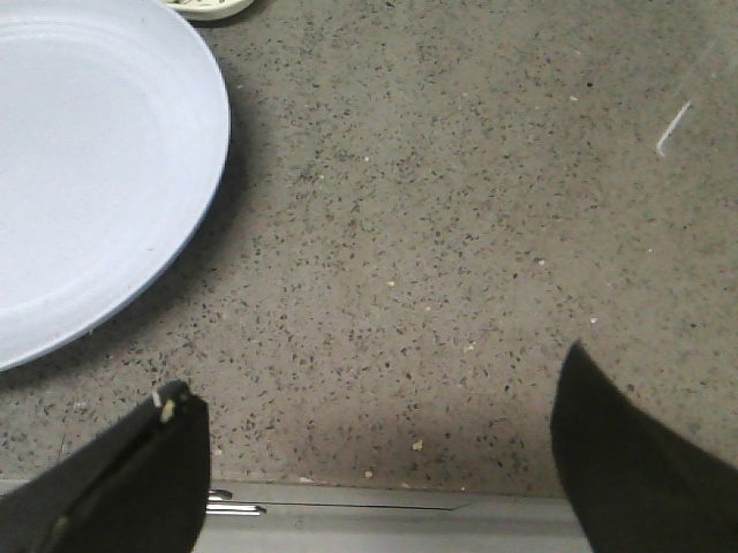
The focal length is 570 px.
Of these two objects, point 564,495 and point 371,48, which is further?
point 371,48

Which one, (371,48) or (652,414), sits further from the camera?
(371,48)

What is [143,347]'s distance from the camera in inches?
9.66

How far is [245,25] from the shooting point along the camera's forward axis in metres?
0.334

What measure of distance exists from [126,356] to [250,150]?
0.119 meters

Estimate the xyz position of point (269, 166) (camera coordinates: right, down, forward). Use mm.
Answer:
(-49, -49, 290)

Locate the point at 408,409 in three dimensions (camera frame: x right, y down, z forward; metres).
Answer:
(0.018, 0.061, 0.236)

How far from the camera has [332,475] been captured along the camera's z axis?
0.224 m

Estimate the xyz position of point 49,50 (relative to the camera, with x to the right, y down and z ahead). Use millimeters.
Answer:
(-173, -116, 312)

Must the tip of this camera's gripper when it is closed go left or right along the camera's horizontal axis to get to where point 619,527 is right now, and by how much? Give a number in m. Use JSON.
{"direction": "right", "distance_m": 0.036}

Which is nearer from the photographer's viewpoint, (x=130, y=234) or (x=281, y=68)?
(x=130, y=234)

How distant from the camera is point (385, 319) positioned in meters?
0.254

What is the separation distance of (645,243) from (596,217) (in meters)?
0.025

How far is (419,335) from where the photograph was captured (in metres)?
0.251

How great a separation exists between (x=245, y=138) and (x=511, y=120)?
0.143 meters

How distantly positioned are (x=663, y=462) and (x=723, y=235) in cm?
24.4

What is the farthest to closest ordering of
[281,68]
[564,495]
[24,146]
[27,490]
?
[281,68]
[24,146]
[564,495]
[27,490]

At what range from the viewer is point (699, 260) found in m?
0.272

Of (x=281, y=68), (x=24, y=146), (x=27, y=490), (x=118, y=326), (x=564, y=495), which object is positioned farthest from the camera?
(x=281, y=68)

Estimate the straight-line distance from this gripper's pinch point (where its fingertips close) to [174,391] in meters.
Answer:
0.041

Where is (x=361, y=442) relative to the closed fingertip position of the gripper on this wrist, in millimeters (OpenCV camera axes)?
(-5, 41, 113)

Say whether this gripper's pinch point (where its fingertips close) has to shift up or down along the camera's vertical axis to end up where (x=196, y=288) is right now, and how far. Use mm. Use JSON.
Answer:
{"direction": "up", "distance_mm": 20}

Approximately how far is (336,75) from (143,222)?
5.24 inches

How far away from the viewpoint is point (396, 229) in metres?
0.275

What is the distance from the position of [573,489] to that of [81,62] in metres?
0.318

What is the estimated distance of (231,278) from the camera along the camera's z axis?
0.857 feet

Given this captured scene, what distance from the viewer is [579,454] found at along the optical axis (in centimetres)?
10.2
